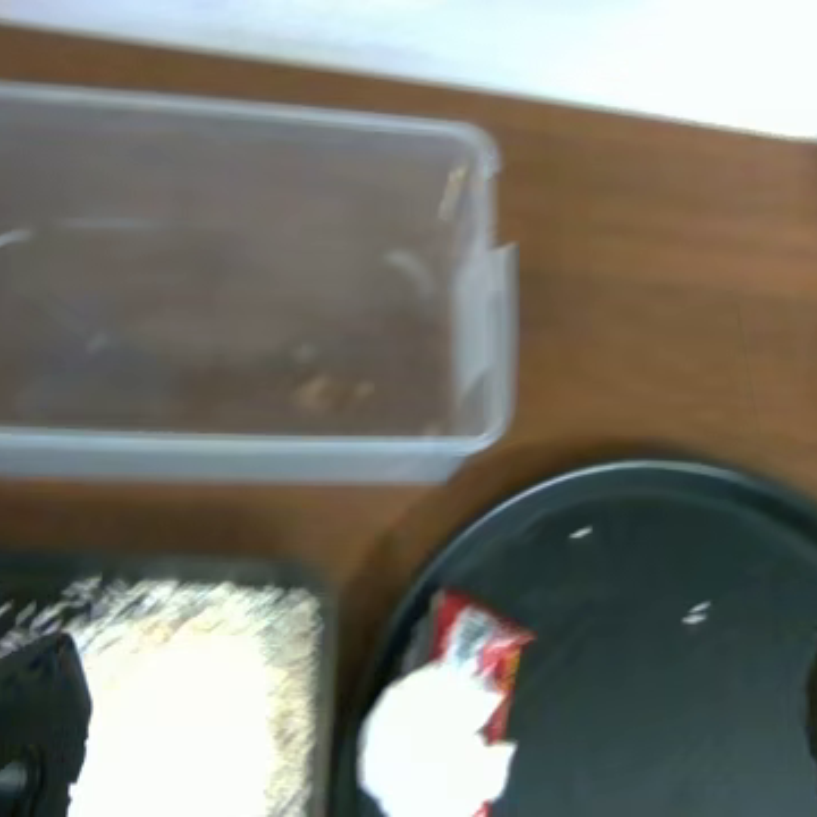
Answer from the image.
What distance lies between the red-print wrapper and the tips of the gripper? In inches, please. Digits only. 11.4
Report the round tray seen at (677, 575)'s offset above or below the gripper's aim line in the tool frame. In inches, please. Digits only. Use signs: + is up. -7.8
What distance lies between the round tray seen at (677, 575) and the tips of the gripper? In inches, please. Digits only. 14.1
